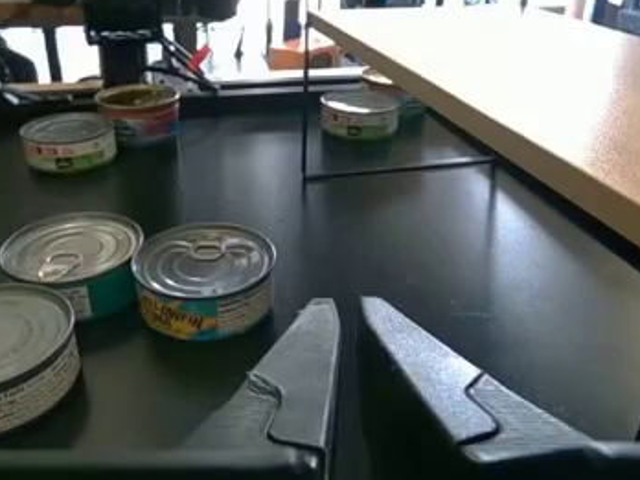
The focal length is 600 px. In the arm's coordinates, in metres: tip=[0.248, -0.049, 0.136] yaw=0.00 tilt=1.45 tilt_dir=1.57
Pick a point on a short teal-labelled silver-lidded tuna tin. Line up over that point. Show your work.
Short teal-labelled silver-lidded tuna tin: pixel (68, 252)
Going straight down, the gripper lands: below the picture
Error right in the picture: about -0.149 m
Error up in the picture: about 0.222 m
Picture right, in the arm's axes = (cos(yaw), sin(yaw)) = (cos(0.00), sin(0.00)) = (1.000, 0.000)
Picture up, in the arm's axes = (-sin(yaw), cos(yaw)) = (0.000, 1.000)
Move = error right * picture right + error up * picture up = -0.149 * (1.000, 0.000) + 0.222 * (0.000, 1.000) = (-0.149, 0.222) m
Goal = tip + move = (0.248, -0.049) + (-0.149, 0.222) = (0.099, 0.173) m
Distance to move = sqrt((-0.149)^2 + 0.222^2) = 0.267 m
Lined up to begin with (within 0.02 m)? 0.267 >= 0.02, so no
